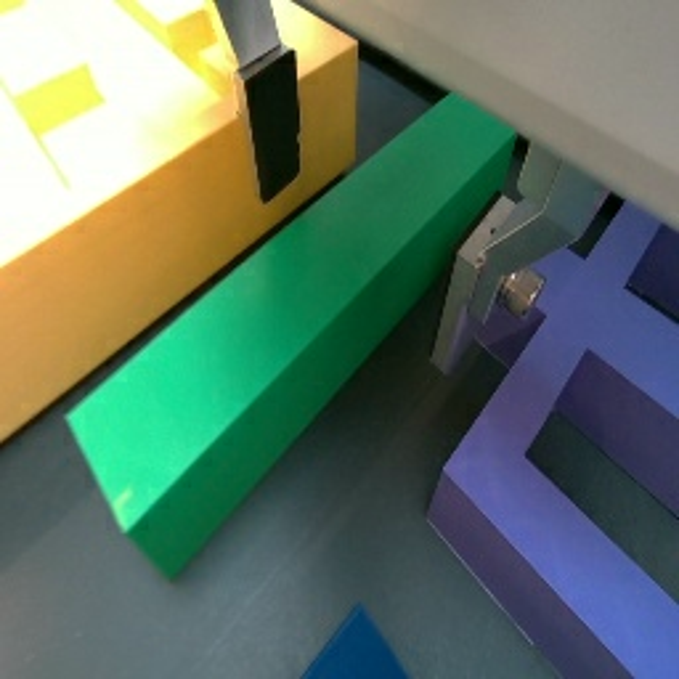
line length the surface at column 38, row 592 to the surface at column 385, row 407: 12.8 centimetres.
depth at the surface at column 582, row 603: 10.4 centimetres.
measured distance the surface at column 529, row 417 to the surface at column 210, row 415: 9.8 centimetres.
